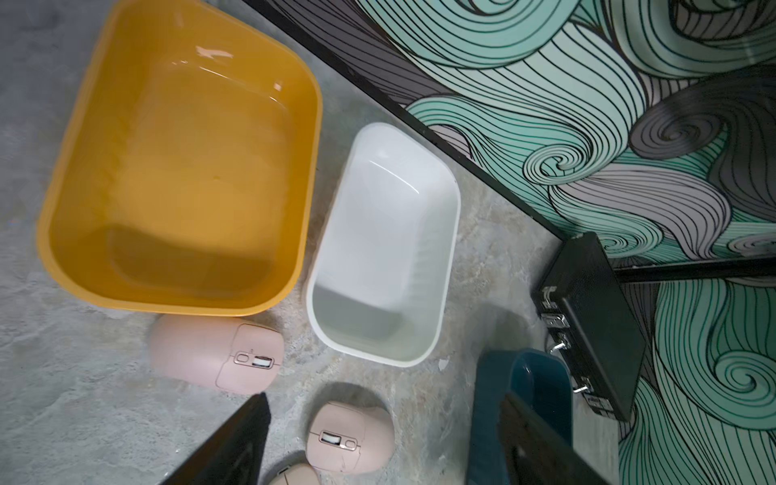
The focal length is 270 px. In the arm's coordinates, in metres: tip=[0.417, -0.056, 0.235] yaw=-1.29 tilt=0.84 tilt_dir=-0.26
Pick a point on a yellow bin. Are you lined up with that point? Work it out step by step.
Yellow bin: at (176, 211)
Spot straight below the gripper: (279, 345)
Gap right in the picture ≈ -0.099 m
Gap up in the picture ≈ 0.116 m
Picture right, in the arm's axes = (cos(yaw), sin(yaw)) = (cos(-1.29), sin(-1.29)) = (0.277, -0.961)
Picture up, in the arm's axes = (-sin(yaw), cos(yaw)) = (0.961, 0.277)
Move = gap right × picture right + gap up × picture up = -0.099 × (0.277, -0.961) + 0.116 × (0.961, 0.277) = (0.084, 0.127) m
Goal = tip + move = (0.417, -0.056) + (0.084, 0.127) = (0.501, 0.071) m
Distance to move = √(0.084² + 0.127²) = 0.152 m
Lined up (within 0.02 m)? 0.152 ≥ 0.02, so no
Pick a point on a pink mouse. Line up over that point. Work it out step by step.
Pink mouse: at (351, 433)
Spot straight below the gripper: (279, 345)
Gap right in the picture ≈ 0.075 m
Gap up in the picture ≈ -0.083 m
Picture right, in the arm's axes = (cos(yaw), sin(yaw)) = (cos(-1.29), sin(-1.29)) = (0.277, -0.961)
Picture up, in the arm's axes = (-sin(yaw), cos(yaw)) = (0.961, 0.277)
Move = gap right × picture right + gap up × picture up = 0.075 × (0.277, -0.961) + (-0.083) × (0.961, 0.277) = (-0.059, -0.095) m
Goal = tip + move = (0.417, -0.056) + (-0.059, -0.095) = (0.358, -0.151) m
Distance to move = √((-0.059)² + (-0.095)²) = 0.112 m
Lined up before the move (within 0.02 m)? 0.112 ≥ 0.02, so no
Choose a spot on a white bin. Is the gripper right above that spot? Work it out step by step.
White bin: at (376, 292)
Spot straight below the gripper: (279, 345)
Gap right in the picture ≈ 0.118 m
Gap up in the picture ≈ 0.053 m
Picture right, in the arm's axes = (cos(yaw), sin(yaw)) = (cos(-1.29), sin(-1.29)) = (0.277, -0.961)
Picture up, in the arm's axes = (-sin(yaw), cos(yaw)) = (0.961, 0.277)
Move = gap right × picture right + gap up × picture up = 0.118 × (0.277, -0.961) + 0.053 × (0.961, 0.277) = (0.084, -0.099) m
Goal = tip + move = (0.417, -0.056) + (0.084, -0.099) = (0.501, -0.155) m
Distance to move = √(0.084² + (-0.099)²) = 0.130 m
Lined up (within 0.02 m)? 0.130 ≥ 0.02, so no
